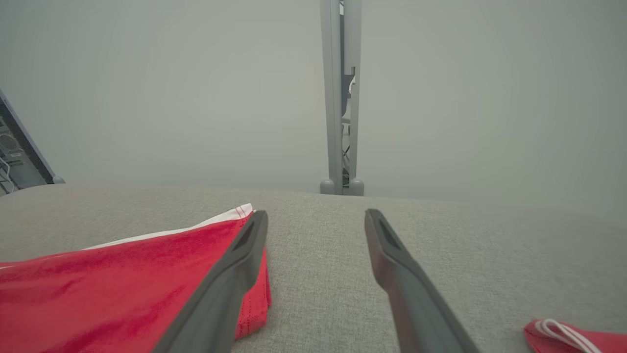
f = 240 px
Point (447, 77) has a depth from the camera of 48.6 cm.
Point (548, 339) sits 14.6 cm from the camera.
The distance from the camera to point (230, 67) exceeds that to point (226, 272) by 48.4 cm.
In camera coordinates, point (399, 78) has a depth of 50.7 cm.
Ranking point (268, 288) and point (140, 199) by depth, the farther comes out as point (140, 199).
